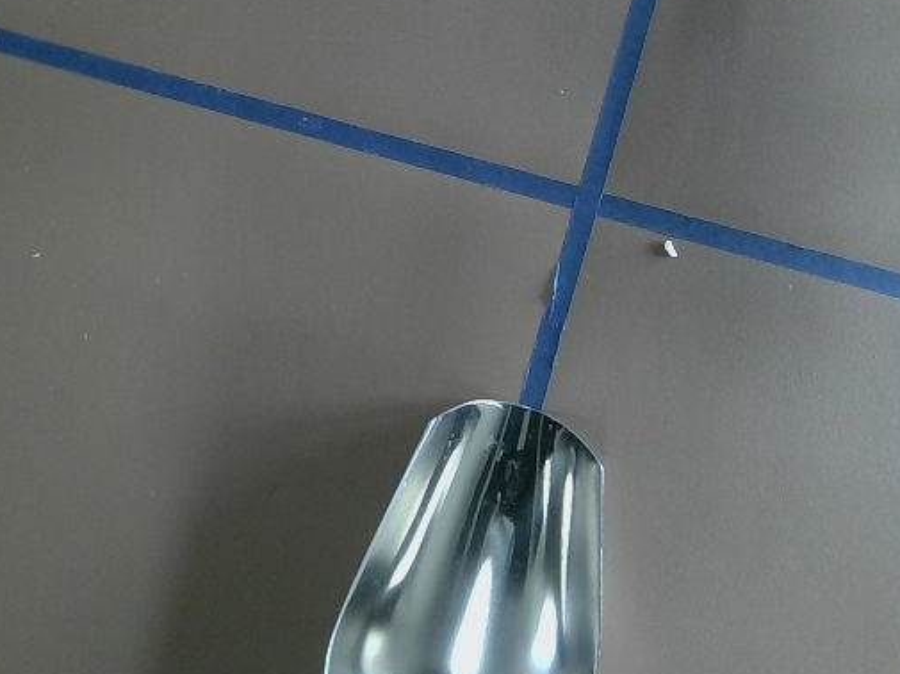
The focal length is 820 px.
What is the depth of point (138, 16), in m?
0.347
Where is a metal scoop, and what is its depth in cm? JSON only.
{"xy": [467, 628], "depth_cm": 30.8}
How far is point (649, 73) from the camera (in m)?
0.345
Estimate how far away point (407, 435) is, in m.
0.339
